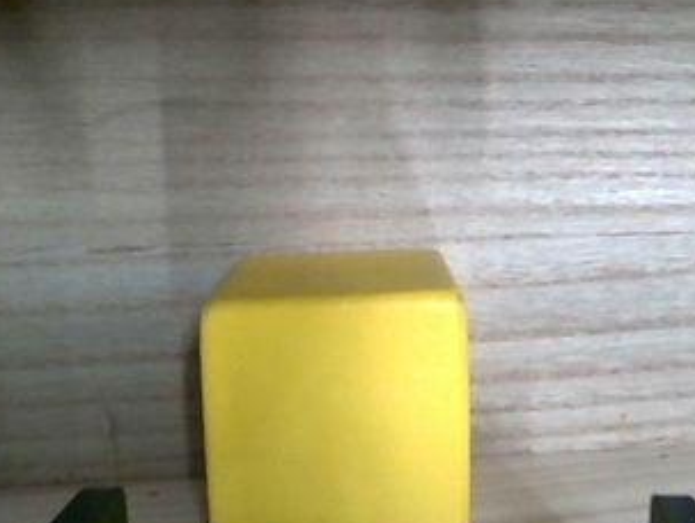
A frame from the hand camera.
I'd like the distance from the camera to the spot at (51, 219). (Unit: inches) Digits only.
8.3
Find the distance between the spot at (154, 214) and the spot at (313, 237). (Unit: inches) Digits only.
1.4
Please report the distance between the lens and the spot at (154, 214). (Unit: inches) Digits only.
8.2
